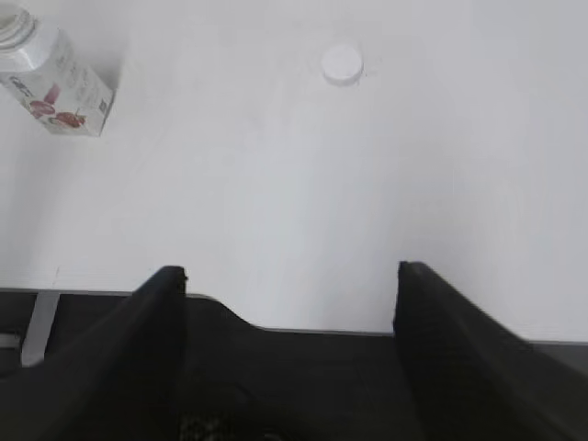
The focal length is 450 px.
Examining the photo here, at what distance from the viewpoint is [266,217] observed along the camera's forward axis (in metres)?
0.40

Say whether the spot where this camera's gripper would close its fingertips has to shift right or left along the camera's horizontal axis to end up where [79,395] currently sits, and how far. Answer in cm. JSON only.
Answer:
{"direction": "left", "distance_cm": 3.0}

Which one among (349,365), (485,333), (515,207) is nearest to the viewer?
(485,333)

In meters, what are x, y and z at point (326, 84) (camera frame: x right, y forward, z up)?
(0.031, 0.452, 0.120)

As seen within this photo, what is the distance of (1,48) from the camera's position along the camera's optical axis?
0.36 meters

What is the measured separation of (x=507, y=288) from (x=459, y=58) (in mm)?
227

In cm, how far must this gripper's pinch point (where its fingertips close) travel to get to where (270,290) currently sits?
25.2

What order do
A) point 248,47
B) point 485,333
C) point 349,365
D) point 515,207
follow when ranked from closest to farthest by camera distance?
point 485,333 → point 515,207 → point 248,47 → point 349,365

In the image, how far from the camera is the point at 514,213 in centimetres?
36.7

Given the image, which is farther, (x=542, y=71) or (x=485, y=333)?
(x=542, y=71)

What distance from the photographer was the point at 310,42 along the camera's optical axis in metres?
0.48

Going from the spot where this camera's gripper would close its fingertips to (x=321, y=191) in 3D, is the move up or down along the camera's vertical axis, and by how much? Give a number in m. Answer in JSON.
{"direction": "up", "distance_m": 0.036}

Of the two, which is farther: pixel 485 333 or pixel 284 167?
pixel 284 167

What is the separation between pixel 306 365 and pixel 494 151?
81.1cm

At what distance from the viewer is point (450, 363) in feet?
0.28

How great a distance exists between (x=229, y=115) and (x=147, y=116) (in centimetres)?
8.8

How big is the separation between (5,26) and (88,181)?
0.482 feet

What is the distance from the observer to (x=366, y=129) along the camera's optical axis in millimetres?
422

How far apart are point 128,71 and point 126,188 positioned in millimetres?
149

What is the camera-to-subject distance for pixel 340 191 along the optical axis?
39.8 centimetres

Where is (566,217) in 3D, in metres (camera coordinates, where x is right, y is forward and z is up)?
(0.214, 0.360, -0.011)

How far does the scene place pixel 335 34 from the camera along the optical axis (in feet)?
1.57

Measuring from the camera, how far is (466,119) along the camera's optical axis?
16.15 inches

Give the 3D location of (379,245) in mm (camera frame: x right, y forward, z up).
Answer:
(69, 371, -35)

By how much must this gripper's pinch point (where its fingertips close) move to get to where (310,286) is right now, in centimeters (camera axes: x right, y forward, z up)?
(1.3, 24.4, -4.1)

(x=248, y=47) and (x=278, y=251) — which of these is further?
(x=248, y=47)
